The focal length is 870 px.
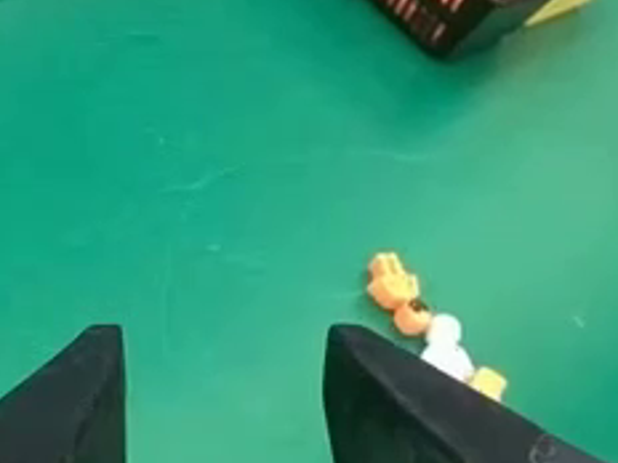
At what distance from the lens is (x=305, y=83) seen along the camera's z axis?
0.428m

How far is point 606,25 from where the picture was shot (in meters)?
0.631

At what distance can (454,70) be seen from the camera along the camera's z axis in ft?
1.640

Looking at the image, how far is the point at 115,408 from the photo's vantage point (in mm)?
87

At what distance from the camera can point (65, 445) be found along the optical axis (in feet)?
0.232

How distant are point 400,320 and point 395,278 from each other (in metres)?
0.018

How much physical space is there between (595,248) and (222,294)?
0.211m

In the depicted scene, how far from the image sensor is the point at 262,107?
401 millimetres

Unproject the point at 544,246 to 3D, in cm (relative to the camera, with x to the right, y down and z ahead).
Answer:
(10.7, 0.7, 43.0)

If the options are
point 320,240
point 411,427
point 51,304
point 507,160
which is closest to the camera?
point 411,427

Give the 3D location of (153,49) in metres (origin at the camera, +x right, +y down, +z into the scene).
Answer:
(-0.072, -0.084, 0.392)

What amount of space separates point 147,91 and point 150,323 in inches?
4.75

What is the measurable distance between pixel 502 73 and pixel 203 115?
214 mm

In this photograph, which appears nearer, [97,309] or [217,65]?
[97,309]

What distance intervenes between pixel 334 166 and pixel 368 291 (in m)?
0.070

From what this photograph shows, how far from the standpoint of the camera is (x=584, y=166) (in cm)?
49.4

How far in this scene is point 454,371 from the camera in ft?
1.134

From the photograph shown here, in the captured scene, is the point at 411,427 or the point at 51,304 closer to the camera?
the point at 411,427

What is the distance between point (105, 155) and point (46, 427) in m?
0.273

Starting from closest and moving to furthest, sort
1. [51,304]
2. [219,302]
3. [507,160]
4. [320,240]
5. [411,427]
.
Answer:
[411,427]
[51,304]
[219,302]
[320,240]
[507,160]

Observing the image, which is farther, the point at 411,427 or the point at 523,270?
the point at 523,270

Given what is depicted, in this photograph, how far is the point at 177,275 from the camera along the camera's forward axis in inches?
12.41

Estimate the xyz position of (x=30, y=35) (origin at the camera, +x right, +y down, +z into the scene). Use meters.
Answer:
(-0.121, -0.085, 0.359)
